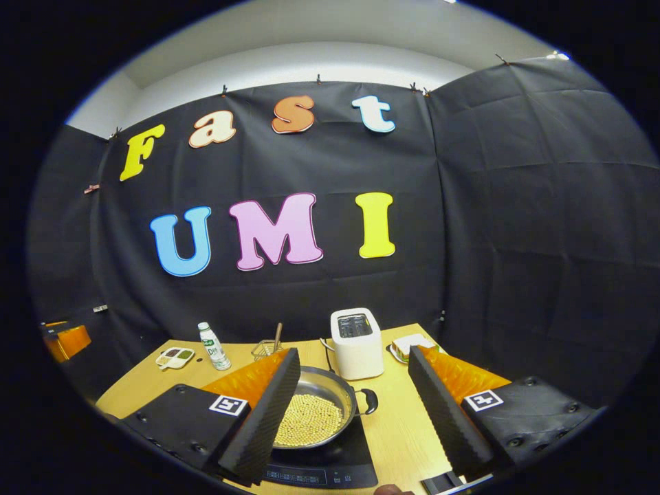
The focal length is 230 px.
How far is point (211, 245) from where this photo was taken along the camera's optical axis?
884 mm

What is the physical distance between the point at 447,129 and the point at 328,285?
1.066 metres

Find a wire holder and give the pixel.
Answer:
[265, 349]

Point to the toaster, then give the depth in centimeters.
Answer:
(357, 342), 48.9 centimeters

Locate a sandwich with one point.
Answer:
(412, 346)

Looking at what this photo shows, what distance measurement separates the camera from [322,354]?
68.4 cm

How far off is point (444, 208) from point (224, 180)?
104.9 cm

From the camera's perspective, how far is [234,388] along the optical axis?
0.080 metres

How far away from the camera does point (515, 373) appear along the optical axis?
1.737 ft

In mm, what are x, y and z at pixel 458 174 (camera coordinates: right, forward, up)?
(588, 858, 396)

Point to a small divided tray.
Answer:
(175,356)

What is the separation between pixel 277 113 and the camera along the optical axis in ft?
2.940

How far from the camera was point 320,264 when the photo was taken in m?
0.941

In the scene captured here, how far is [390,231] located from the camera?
3.154ft

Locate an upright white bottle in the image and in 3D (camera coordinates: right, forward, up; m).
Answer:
(213,346), at (-0.395, 0.591, -0.361)

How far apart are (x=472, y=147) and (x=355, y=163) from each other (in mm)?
559

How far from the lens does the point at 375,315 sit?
0.968m

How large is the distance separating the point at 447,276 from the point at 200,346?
1221 mm

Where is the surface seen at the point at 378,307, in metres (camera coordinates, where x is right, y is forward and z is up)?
(0.220, 0.968, -0.314)

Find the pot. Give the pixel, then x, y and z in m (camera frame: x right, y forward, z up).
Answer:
[316, 413], at (-0.040, 0.337, -0.390)
